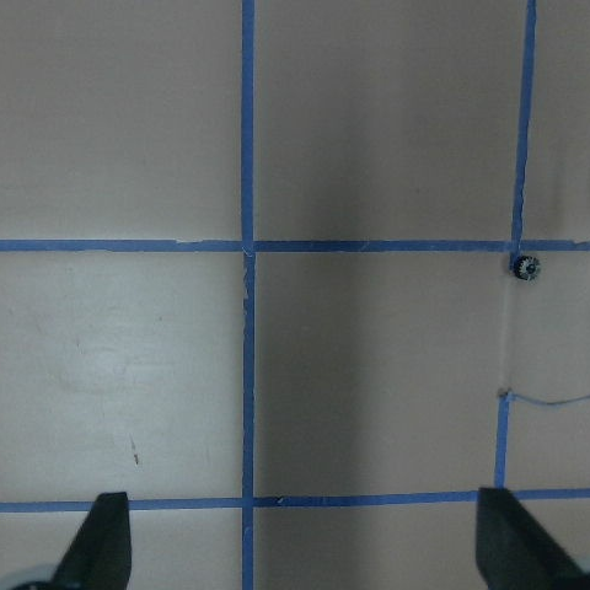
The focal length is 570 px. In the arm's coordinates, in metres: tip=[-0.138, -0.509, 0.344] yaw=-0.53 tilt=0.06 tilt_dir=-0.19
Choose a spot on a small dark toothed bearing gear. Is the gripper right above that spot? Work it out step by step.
Small dark toothed bearing gear: pixel (526, 269)
Spot straight below the gripper: (248, 325)
Gap right in the image ≈ 0.253 m
Gap up in the image ≈ 0.044 m
Image right, in the arm's axes = (cos(yaw), sin(yaw)) = (cos(-0.53), sin(-0.53)) = (0.863, -0.506)
Image up, in the arm's axes = (-sin(yaw), cos(yaw)) = (0.506, 0.863)
Move = gap right * image right + gap up * image up = 0.253 * (0.863, -0.506) + 0.044 * (0.506, 0.863) = (0.241, -0.090) m
Goal = tip + move = (-0.138, -0.509) + (0.241, -0.090) = (0.103, -0.599) m
Distance to move = sqrt(0.241^2 + (-0.090)^2) = 0.257 m
Lined up (within 0.02 m)? 0.257 >= 0.02, so no
